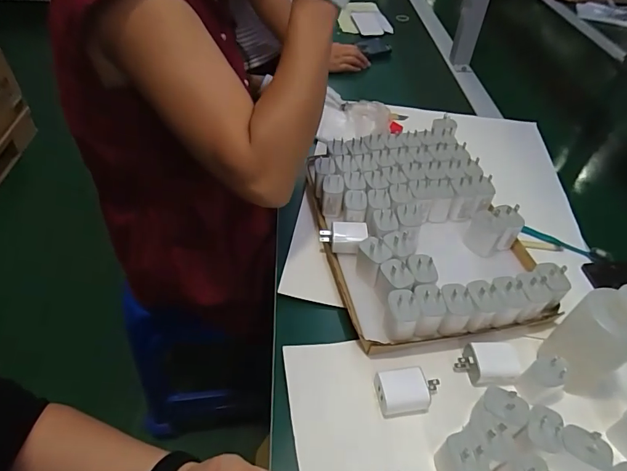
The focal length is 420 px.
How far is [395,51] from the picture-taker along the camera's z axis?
1.025 m

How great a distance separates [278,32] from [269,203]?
0.629m

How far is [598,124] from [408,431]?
1.105 meters

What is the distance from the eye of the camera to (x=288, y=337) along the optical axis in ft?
1.544

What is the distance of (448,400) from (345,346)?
0.406ft

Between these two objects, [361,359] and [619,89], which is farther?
[619,89]

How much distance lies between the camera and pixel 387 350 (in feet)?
1.561

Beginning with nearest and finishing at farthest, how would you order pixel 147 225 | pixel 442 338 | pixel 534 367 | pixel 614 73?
pixel 534 367
pixel 442 338
pixel 147 225
pixel 614 73

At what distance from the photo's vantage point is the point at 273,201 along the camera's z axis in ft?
1.554

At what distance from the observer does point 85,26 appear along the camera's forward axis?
43.5 cm

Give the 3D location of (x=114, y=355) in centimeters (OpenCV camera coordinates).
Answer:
(-37.8, 22.7, 79.3)

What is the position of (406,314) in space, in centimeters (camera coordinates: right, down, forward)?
(9.9, 8.4, 44.5)

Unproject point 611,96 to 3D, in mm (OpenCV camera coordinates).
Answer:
(771, -359, 1079)

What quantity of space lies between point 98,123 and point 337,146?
32.6 cm

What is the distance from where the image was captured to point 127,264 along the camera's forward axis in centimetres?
67.0

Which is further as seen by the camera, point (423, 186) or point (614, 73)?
point (614, 73)

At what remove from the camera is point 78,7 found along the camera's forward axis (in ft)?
1.394

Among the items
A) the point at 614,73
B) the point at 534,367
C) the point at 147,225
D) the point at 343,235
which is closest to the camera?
the point at 534,367

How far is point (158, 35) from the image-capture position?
43.1 cm

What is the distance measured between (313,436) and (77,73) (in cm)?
48.1

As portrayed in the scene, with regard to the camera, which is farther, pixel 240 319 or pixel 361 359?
pixel 240 319

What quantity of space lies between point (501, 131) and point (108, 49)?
0.679 meters

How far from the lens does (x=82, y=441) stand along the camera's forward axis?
1.174ft
